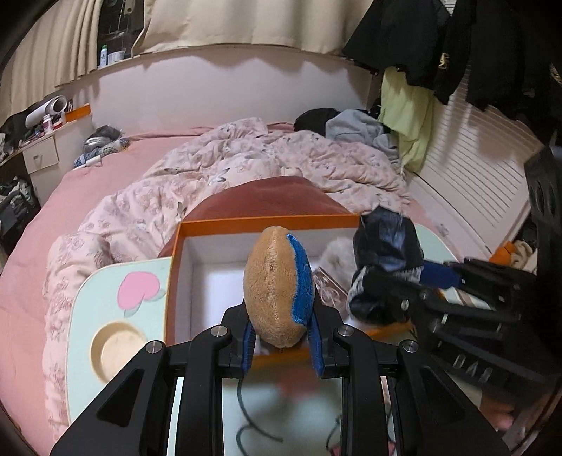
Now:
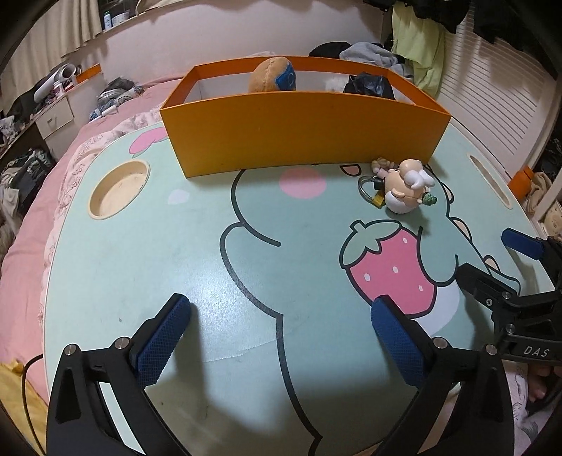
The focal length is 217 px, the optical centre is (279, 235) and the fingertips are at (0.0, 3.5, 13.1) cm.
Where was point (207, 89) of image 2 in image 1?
[199, 248]
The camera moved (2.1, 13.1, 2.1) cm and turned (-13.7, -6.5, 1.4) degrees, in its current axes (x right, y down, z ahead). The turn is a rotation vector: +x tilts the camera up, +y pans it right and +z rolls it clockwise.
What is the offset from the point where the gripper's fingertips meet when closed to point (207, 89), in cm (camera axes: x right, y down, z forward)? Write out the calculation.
Match in image 1: (199, 248)
Lens distortion: too large to triangulate
Estimated depth ~ 19.9 cm
Right of the camera ~ -8.3 cm
Down from the camera ~ -16.8 cm
From the fingertips = (right, down, depth) - fingertips = (-8.3, -16.8, 19.9) - (0.0, 3.5, 13.1) = (-8.3, -20.3, 6.8) cm
Would the fingertips close on that exact spot? no
